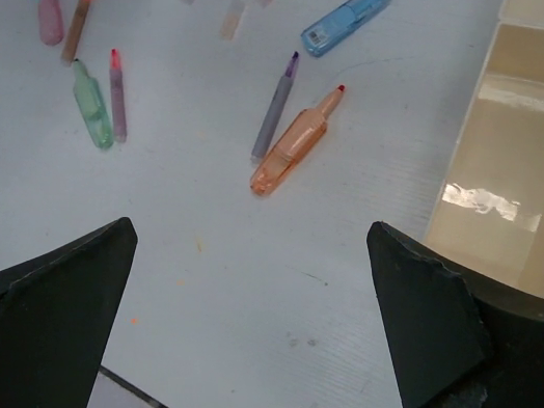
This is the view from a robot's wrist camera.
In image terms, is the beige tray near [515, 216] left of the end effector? No
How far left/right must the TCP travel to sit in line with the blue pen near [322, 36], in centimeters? Right 5.1 cm
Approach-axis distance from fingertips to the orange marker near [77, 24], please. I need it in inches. Approx. 13.8 in
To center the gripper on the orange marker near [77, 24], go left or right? Left
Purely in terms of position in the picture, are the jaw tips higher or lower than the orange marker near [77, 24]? Lower
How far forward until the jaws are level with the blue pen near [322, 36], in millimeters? Approx. 239 mm
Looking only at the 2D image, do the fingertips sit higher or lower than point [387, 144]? Lower
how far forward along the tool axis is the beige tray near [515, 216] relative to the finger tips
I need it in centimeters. Approx. 8.5 cm
